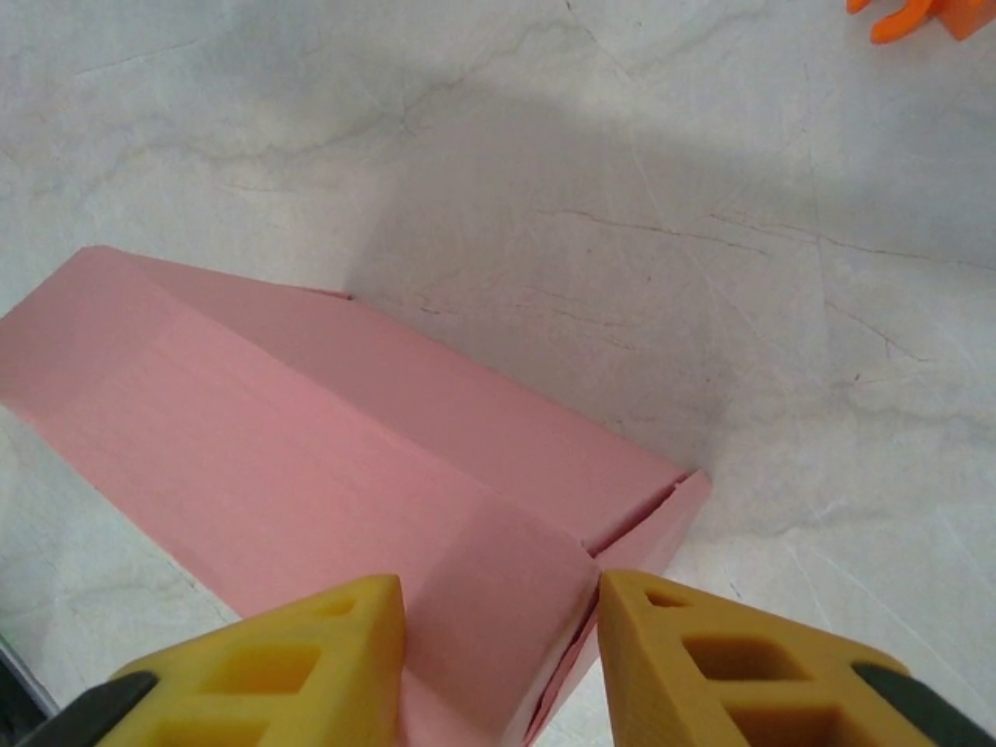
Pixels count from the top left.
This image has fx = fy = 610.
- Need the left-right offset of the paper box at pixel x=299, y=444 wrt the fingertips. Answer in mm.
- 38 millimetres left.
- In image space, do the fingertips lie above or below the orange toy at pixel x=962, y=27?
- The fingertips appear below the orange toy at pixel x=962, y=27 in the 2D image.
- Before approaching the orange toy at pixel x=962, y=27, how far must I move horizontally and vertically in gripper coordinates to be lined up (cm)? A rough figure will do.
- Shift 11 centimetres right and 8 centimetres up.
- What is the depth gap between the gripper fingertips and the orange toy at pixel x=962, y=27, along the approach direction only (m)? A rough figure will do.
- About 0.10 metres.
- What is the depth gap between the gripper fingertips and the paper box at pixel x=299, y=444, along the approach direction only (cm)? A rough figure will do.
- Still 3 centimetres.
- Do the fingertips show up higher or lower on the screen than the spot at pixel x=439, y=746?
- The fingertips are higher in the image.
